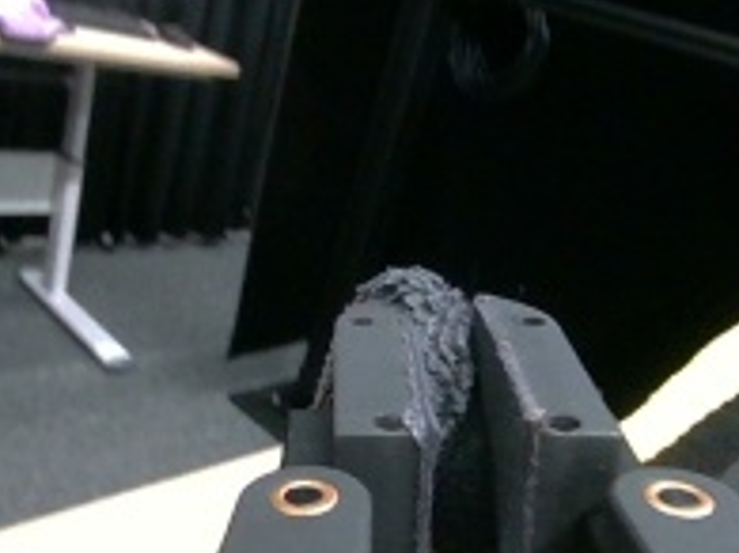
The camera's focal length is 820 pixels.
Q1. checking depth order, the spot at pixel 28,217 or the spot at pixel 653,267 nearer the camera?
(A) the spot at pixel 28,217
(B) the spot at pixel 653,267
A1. (B) the spot at pixel 653,267

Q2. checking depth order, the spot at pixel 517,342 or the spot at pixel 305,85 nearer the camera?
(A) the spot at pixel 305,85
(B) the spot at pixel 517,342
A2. (B) the spot at pixel 517,342

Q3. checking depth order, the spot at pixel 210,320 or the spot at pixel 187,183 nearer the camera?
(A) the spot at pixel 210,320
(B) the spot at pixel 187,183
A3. (A) the spot at pixel 210,320

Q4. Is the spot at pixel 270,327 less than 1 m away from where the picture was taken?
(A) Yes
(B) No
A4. (B) No

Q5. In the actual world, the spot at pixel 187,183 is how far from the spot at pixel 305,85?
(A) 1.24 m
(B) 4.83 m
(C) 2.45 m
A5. (A) 1.24 m

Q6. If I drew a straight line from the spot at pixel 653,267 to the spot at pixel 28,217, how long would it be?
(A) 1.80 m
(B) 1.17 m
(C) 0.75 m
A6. (A) 1.80 m

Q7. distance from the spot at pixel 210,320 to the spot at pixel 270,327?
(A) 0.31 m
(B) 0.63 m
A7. (B) 0.63 m

